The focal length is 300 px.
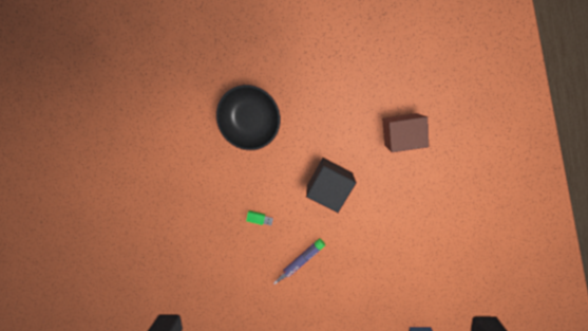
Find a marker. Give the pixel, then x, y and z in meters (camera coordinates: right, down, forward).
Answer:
(301, 259), at (0.012, 0.138, 0.431)

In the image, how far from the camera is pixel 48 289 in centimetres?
49.6

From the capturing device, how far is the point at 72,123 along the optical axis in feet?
1.363

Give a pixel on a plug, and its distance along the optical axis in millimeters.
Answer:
[259, 218], 422 millimeters

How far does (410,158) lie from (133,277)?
456 millimetres

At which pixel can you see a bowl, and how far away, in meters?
(248,117), 0.391 meters

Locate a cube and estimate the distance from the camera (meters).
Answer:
(330,185), 0.363 meters

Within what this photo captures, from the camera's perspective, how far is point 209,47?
37.5 centimetres

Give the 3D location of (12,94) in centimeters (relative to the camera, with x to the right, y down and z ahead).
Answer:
(-36.7, -9.1, 41.1)

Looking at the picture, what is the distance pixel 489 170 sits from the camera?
1.277 ft

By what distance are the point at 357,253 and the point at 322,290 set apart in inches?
3.31

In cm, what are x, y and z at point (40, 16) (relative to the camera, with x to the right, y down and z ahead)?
(-30.4, -17.8, 38.1)

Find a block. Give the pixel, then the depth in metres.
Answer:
(405,132), 0.345 metres

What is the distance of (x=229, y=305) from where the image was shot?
1.573 ft

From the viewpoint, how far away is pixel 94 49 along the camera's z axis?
0.387 metres

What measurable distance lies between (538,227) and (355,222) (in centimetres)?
25.8

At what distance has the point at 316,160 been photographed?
40.3cm

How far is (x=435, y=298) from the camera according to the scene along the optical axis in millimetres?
449
